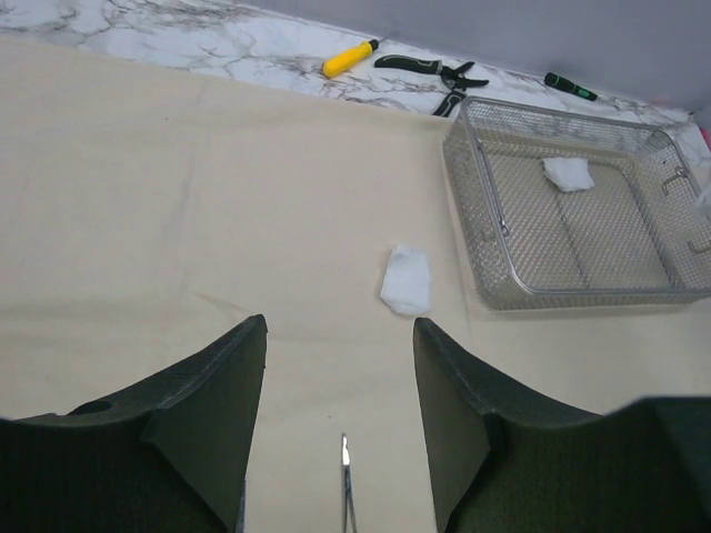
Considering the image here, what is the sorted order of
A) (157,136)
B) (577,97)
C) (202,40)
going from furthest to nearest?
(577,97) > (202,40) > (157,136)

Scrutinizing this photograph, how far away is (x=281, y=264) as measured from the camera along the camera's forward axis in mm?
418

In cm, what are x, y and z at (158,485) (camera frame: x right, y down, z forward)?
(-3.2, 3.4, 6.9)

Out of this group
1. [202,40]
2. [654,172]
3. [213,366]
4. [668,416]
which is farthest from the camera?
[654,172]

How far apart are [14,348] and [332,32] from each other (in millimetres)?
506

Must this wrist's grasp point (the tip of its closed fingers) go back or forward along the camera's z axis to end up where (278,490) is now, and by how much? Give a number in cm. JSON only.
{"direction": "forward", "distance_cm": 19.2}

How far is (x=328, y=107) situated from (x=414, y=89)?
0.455 ft

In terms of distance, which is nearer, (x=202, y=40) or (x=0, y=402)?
(x=0, y=402)

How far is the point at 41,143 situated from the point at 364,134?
0.324m

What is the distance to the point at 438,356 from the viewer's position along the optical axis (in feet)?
0.349

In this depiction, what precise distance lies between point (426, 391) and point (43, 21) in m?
0.557

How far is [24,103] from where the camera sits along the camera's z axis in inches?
15.85

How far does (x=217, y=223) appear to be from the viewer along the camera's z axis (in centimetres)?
41.4

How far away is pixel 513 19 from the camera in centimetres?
60.3

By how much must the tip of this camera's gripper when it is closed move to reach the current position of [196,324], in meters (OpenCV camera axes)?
(-0.133, 0.026, 0.222)

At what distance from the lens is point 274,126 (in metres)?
0.480

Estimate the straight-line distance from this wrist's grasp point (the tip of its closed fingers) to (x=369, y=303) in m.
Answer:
0.281

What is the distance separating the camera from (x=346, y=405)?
0.383 metres

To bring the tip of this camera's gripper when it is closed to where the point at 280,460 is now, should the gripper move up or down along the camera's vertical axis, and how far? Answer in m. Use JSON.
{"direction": "down", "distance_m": 0.133}

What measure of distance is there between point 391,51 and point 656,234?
0.453 m

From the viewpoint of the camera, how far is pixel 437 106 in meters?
0.581

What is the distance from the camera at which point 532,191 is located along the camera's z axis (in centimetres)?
56.8

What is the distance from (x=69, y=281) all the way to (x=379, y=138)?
353 mm

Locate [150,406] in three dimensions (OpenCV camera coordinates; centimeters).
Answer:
(-3.6, 2.4, 7.5)

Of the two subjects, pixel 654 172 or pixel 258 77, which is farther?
pixel 654 172

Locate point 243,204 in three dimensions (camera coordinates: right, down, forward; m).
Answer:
(-0.114, -0.066, 0.431)

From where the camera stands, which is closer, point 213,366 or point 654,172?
point 213,366
